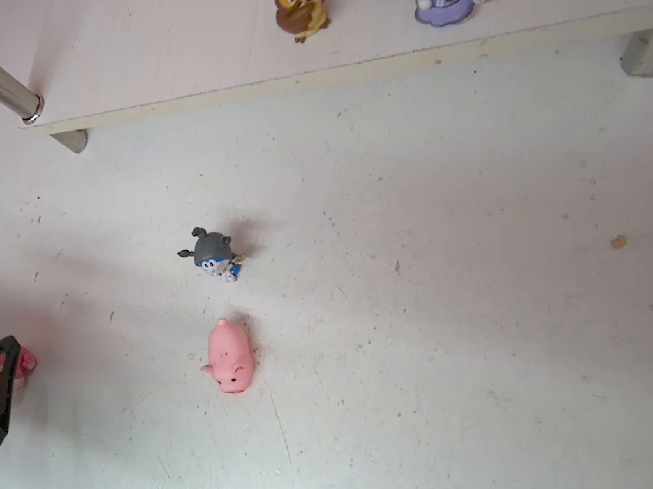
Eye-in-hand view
> Give the depth of the spot at pixel (67,155) relative to the camera. Measure in mm. Roughly is fine.
441 millimeters
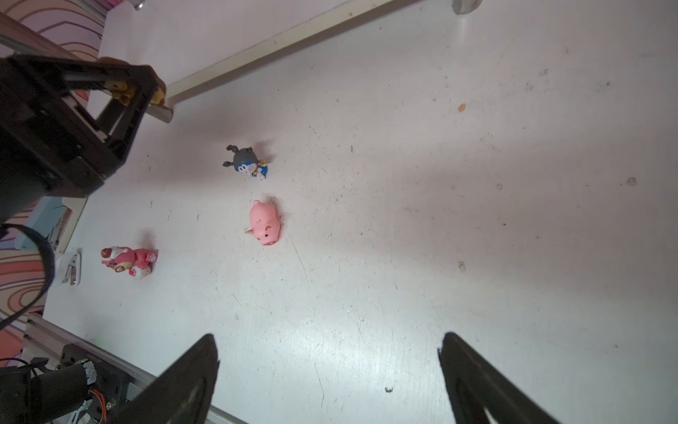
> Give the depth of the spot at pixel (609,152) relative to the camera. Measure in mm. Roughly is fine.
181 millimeters
